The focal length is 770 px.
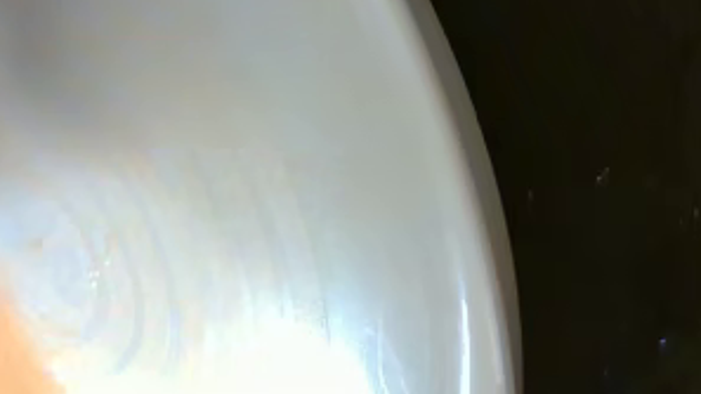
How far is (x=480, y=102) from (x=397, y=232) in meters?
0.02

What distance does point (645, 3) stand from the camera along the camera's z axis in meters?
0.08

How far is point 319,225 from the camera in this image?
0.347 feet

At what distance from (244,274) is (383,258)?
0.083 ft

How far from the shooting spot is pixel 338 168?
0.332ft

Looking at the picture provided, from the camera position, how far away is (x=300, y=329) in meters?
0.11

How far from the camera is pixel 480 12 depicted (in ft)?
0.29

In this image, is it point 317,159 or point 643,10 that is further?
point 317,159

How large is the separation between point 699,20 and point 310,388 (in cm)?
7.4

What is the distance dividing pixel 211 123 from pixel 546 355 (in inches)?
2.19

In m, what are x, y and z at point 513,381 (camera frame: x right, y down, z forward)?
(0.020, 0.023, 0.092)

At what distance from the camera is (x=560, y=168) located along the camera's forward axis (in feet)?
0.29

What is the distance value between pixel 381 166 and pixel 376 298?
0.72 inches

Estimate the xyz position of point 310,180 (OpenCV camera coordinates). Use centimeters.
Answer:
(-0.5, -0.2, 10.5)

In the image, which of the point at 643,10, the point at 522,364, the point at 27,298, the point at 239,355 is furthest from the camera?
the point at 27,298

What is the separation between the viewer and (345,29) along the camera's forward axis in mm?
95

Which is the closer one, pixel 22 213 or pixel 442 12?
pixel 442 12

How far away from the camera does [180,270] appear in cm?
12.4

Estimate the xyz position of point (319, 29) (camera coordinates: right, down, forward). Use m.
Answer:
(-0.003, -0.020, 0.097)

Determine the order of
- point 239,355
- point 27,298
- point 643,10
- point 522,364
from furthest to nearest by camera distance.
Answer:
point 27,298 → point 239,355 → point 522,364 → point 643,10

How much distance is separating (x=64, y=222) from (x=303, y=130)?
0.178 feet

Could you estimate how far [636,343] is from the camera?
0.297 ft
